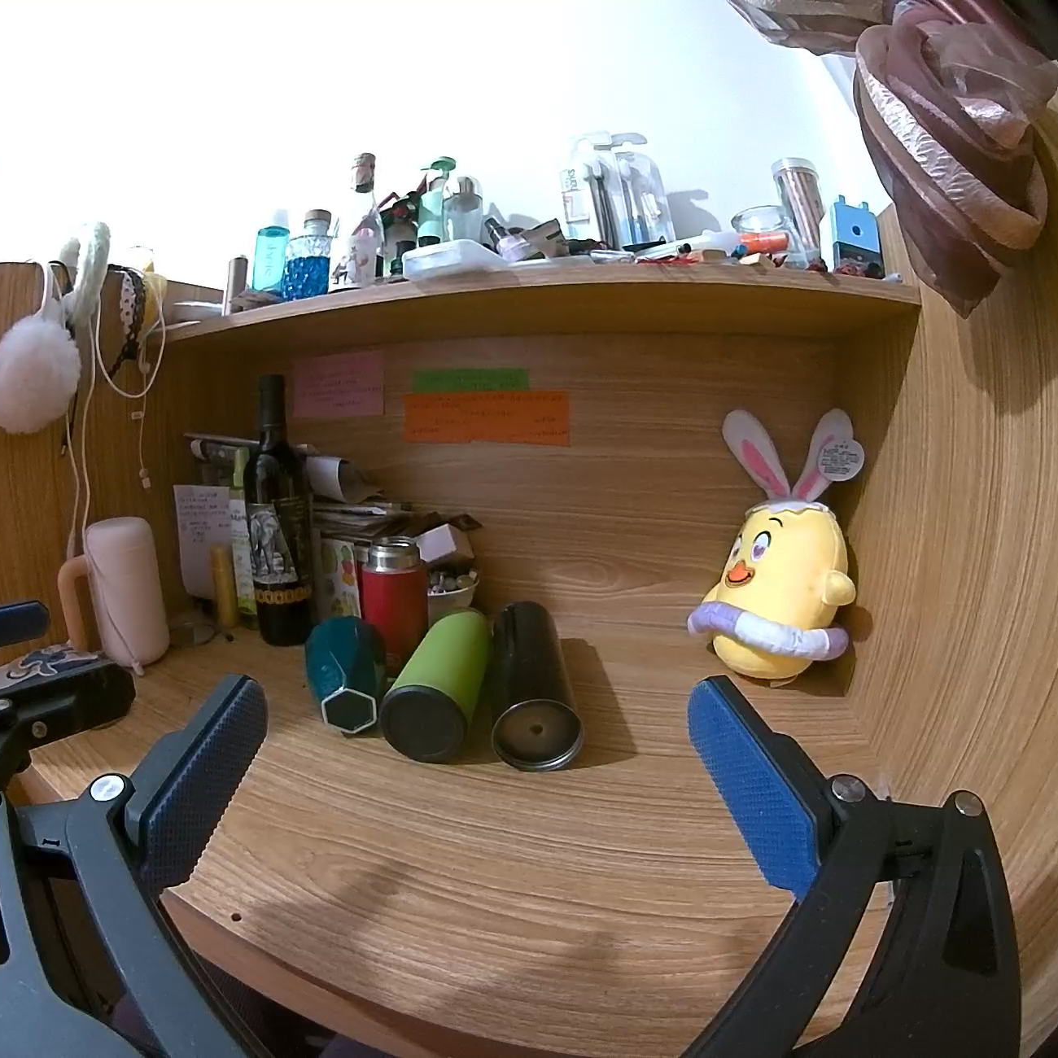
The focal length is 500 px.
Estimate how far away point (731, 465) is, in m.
0.516
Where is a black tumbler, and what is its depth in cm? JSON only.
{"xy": [534, 684], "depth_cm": 34.5}
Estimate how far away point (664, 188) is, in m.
0.469
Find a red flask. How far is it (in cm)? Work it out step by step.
Position in the image: (393, 591)
Edge pixels: (360, 605), (427, 603)
Apparent span = √((427 - 360)² + (605 - 603)²) = 67 px
Actual span ≈ 6.3 cm
Depth = focal length × actual span / apparent span = 500 × 6.3 / 67 = 47.0 cm
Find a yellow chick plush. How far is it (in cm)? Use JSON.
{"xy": [782, 607], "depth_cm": 37.8}
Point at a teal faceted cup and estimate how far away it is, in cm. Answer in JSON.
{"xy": [344, 672], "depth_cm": 37.1}
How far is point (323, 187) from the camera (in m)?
0.601
